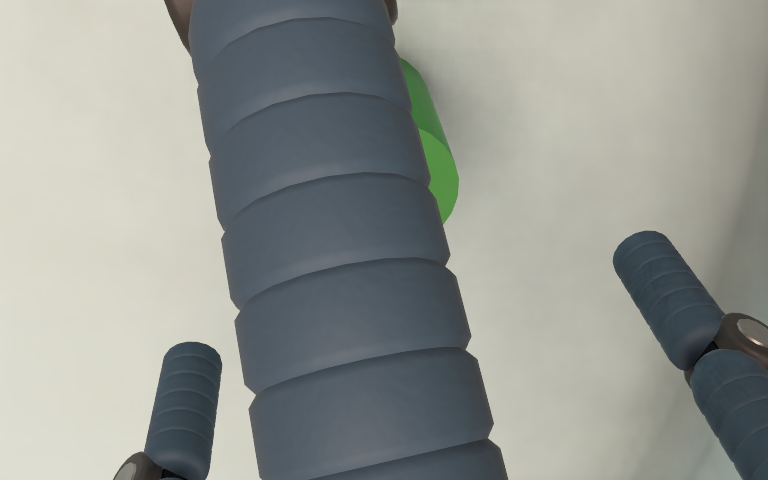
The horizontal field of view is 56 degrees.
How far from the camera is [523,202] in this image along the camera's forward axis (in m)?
0.27

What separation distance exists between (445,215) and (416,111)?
0.102ft

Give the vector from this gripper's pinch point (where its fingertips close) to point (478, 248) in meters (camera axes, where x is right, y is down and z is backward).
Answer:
(0.037, 0.013, -0.106)

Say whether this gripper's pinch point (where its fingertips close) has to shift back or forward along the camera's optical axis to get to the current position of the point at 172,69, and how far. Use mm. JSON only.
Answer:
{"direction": "forward", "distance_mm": 51}

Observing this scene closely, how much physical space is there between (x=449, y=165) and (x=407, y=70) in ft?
0.14

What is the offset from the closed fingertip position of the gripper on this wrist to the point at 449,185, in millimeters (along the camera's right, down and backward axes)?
(18, -5, -28)

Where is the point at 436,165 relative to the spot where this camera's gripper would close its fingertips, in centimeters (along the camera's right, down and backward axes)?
(1.5, -1.0, -2.3)

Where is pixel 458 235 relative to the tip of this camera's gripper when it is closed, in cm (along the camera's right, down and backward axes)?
(2.9, 0.8, -10.1)

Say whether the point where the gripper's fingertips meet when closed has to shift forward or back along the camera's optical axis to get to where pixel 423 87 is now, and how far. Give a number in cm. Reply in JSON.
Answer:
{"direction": "forward", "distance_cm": 5.0}

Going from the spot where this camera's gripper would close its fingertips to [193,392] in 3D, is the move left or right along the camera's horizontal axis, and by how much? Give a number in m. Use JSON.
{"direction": "left", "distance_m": 0.048}

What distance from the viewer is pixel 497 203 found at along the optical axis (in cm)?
27.0

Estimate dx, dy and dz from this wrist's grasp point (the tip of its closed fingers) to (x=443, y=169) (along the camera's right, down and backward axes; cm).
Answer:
(1.7, -0.9, -2.4)

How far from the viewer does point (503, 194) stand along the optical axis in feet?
0.88

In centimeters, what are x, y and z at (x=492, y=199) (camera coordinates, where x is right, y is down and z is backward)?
(4.0, -1.5, -26.9)

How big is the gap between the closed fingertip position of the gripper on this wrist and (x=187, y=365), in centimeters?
6.7

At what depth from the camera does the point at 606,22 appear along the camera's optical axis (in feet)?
0.76

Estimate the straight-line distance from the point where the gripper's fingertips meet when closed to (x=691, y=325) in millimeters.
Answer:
76

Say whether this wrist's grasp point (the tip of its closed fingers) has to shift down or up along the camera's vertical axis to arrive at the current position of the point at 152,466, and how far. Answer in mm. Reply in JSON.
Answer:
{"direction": "down", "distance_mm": 62}

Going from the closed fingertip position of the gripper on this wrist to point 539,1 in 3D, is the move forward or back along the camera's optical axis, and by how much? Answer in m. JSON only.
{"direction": "forward", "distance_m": 0.050}
